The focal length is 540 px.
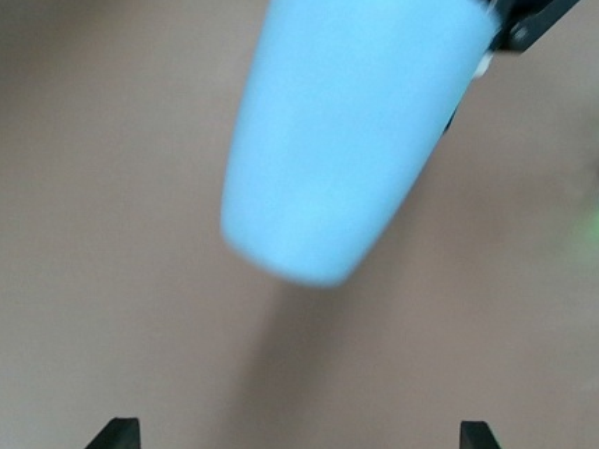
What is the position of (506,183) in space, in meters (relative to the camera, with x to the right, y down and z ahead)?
(0.323, -0.064, 0.824)

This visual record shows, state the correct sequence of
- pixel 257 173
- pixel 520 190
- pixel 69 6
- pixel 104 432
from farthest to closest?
1. pixel 520 190
2. pixel 69 6
3. pixel 257 173
4. pixel 104 432

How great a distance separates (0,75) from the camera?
62.4 cm

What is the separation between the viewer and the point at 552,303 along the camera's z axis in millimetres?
751

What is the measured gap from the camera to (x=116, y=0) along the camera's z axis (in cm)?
71.8

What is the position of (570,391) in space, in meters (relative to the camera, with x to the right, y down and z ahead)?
(0.362, 0.223, 0.695)

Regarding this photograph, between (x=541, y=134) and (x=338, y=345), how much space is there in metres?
0.555

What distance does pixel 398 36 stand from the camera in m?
0.167

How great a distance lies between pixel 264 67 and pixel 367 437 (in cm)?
49.3

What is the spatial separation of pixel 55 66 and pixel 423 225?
0.499m

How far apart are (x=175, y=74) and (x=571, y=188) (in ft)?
2.132

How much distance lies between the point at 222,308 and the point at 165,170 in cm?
17.6

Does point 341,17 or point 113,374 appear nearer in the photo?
point 341,17

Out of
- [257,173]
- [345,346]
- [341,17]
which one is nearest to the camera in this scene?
[341,17]

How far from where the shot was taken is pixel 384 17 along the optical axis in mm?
165

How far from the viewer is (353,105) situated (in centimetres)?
17.5

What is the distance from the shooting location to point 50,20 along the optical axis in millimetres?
673

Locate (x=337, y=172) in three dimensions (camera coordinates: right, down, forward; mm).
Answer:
(13, -18, 183)

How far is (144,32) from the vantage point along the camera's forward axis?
71.0 centimetres

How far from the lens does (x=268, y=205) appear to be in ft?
0.634

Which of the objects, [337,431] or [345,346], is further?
[345,346]

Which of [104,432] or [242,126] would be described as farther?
[242,126]

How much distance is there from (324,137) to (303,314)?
0.461 meters
